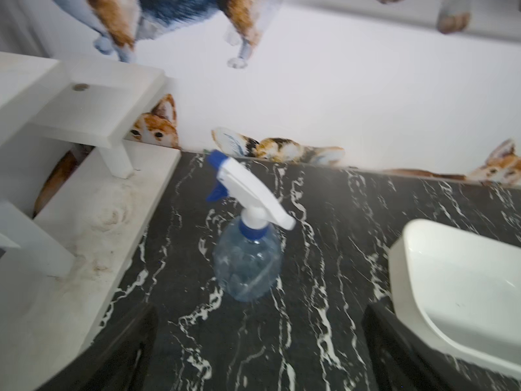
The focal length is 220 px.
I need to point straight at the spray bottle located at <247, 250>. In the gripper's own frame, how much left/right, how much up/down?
left: 1.4 centimeters, down: 6.4 centimeters
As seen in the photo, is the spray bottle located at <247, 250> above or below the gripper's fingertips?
above
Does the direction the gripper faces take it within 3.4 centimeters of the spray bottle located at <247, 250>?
nope
